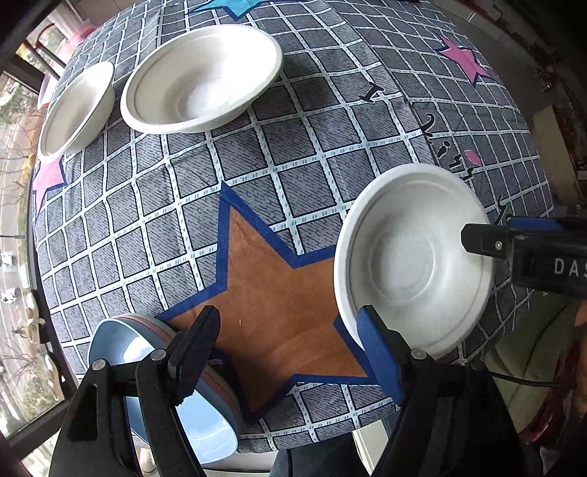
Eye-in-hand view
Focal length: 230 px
Let me know the depth of the point at x=160, y=304. (Unit: centimetres) A rough figure will do. Digits only. 19
How distant is the point at x=194, y=305 from the desk located at x=294, y=153? (Unit: centimetres) A rough figure will do. Digits only. 17
The desk located at x=294, y=153 is how far from the camera? (Unit: centimetres) A rough figure will do. Digits only. 20
Please tell me the depth of the point at x=219, y=93 as seen from the camera. (Unit: centimetres) A rough figure will do. Digits only. 19
